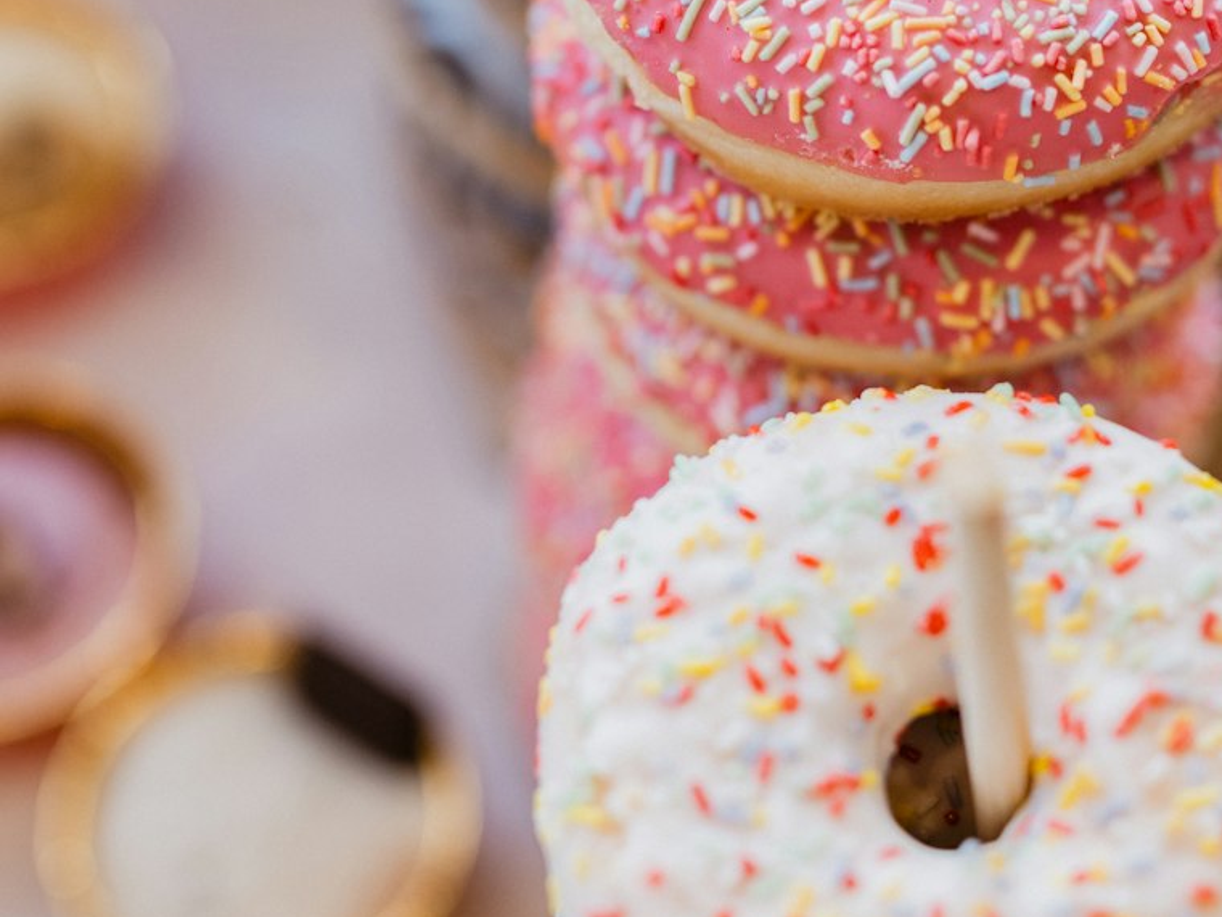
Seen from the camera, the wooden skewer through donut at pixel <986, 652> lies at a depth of 36.7 centimetres.
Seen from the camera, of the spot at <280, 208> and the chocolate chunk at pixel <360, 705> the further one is the spot at <280, 208>.
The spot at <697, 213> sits 45.1 centimetres from the camera.
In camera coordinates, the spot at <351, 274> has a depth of 68.7 centimetres.
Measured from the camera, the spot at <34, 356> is 67.0 centimetres away.
